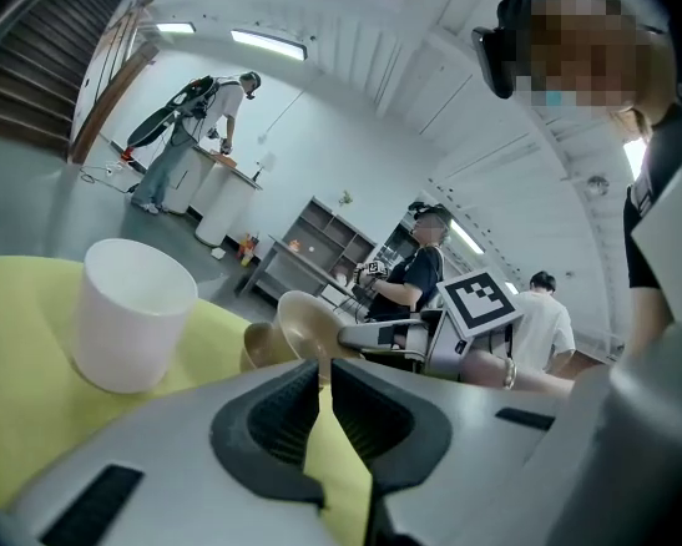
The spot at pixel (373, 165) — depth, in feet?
approximately 6.5 feet
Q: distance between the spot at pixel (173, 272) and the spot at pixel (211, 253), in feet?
approximately 5.3 feet
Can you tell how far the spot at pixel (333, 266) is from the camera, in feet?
approximately 6.7 feet
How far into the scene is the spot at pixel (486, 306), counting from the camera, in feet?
approximately 0.5 feet
